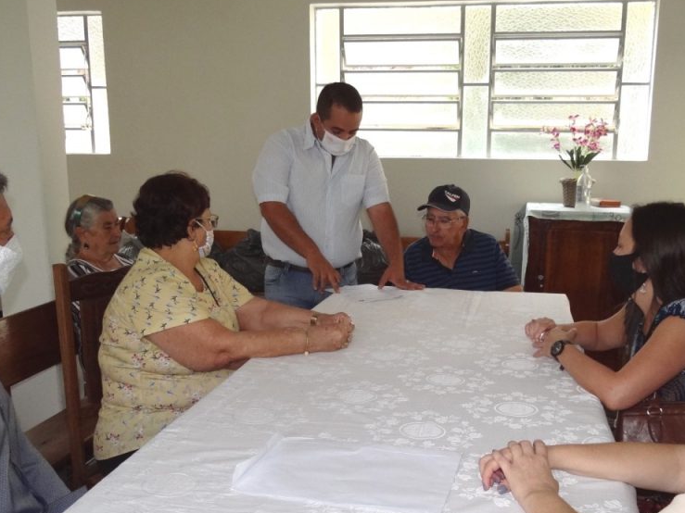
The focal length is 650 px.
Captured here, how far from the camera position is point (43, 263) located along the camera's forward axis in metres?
3.03

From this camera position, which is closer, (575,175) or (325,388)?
(325,388)

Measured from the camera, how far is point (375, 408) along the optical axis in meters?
1.35

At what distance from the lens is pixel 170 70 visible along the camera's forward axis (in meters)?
5.30

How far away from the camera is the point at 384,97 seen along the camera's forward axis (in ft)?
16.7

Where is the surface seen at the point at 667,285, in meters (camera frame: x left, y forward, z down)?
(-0.87, 1.69, 0.08)

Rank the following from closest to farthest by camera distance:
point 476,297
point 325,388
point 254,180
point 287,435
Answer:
point 287,435 < point 325,388 < point 476,297 < point 254,180

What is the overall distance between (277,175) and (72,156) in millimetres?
3482

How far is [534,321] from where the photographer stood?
183cm

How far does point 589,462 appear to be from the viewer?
106 cm

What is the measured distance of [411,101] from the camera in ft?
16.6

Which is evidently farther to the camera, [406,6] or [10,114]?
[406,6]

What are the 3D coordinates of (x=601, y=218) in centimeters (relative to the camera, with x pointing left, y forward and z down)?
(-168, 413, -25)

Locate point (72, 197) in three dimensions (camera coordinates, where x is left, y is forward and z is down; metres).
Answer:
(2.35, 5.81, -0.51)

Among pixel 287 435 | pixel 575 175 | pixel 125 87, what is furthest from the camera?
pixel 125 87

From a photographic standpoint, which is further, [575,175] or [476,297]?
[575,175]

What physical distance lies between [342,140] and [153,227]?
45.9 inches

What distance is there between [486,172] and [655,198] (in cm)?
123

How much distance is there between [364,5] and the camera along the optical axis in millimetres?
4927

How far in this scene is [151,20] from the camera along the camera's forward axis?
5.27 meters

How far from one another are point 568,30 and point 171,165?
3.29 m

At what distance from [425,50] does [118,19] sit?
8.14ft

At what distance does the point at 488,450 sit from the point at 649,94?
4.22 m
